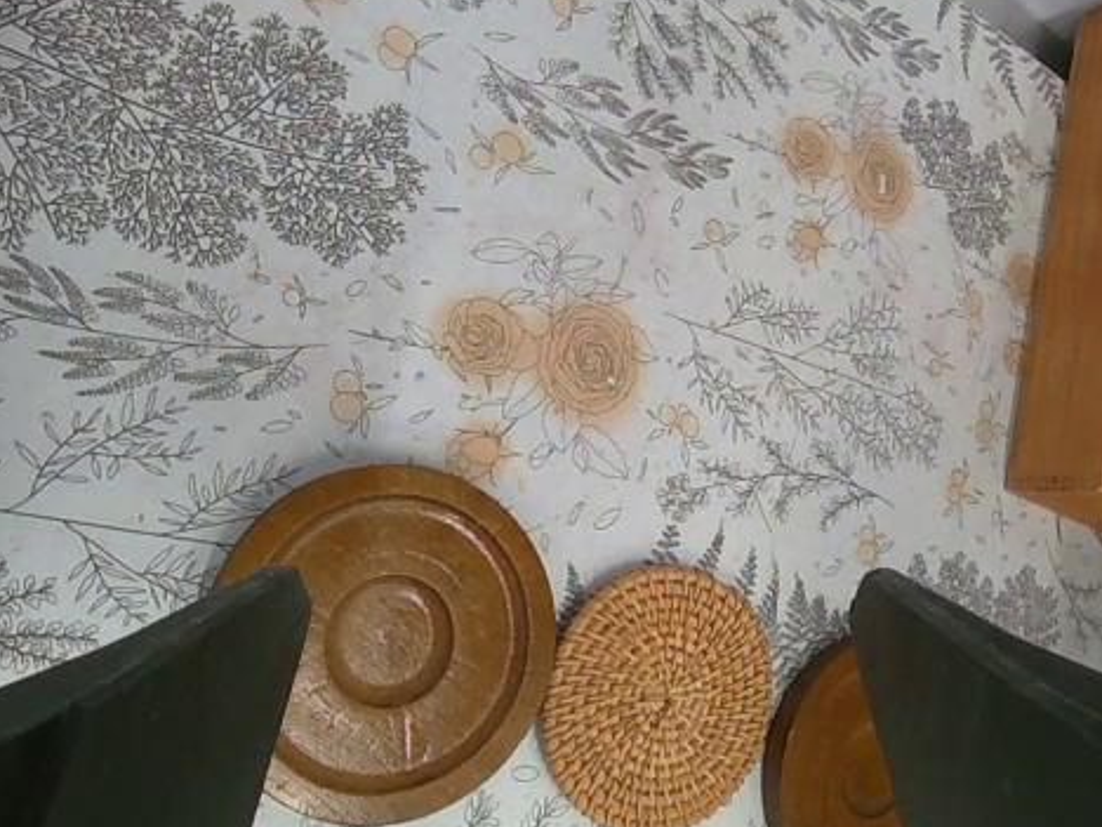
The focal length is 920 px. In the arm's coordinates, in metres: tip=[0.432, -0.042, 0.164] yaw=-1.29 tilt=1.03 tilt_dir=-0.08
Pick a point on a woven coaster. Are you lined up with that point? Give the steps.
Woven coaster: pixel (658, 703)
Where the gripper would land, going straight down: (338, 555)
Error right in the image ~ 0.115 m
Error up in the image ~ -0.055 m
Image right, in the arm's axes = (cos(yaw), sin(yaw)) = (cos(-1.29), sin(-1.29)) = (0.277, -0.961)
Image up, in the arm's axes = (-sin(yaw), cos(yaw)) = (0.961, 0.277)
Move = error right * image right + error up * image up = 0.115 * (0.277, -0.961) + (-0.055) * (0.961, 0.277) = (-0.021, -0.126) m
Goal = tip + move = (0.432, -0.042) + (-0.021, -0.126) = (0.411, -0.168) m
Length of the move = sqrt((-0.021)**2 + (-0.126)**2) = 0.128 m
Lined up (within 0.02 m)? 0.128 >= 0.02, so no
